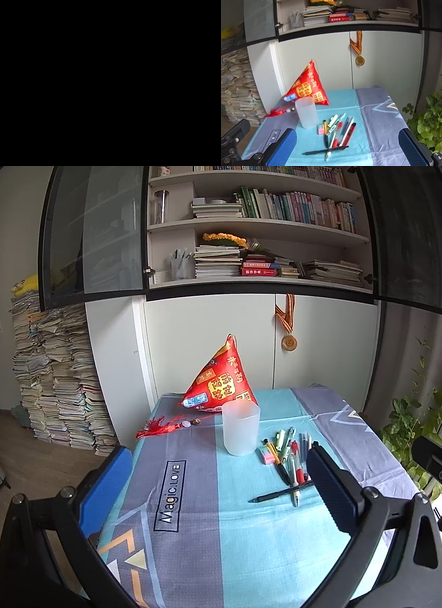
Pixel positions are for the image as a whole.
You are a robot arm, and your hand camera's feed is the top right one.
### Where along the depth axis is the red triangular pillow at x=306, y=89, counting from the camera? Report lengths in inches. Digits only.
20.3

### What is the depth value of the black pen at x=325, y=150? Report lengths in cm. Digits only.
32.9

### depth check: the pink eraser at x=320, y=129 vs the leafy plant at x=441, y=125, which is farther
leafy plant

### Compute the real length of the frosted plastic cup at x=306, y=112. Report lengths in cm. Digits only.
11.6

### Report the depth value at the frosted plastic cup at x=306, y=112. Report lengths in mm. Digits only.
398

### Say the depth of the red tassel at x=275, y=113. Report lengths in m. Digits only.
0.508

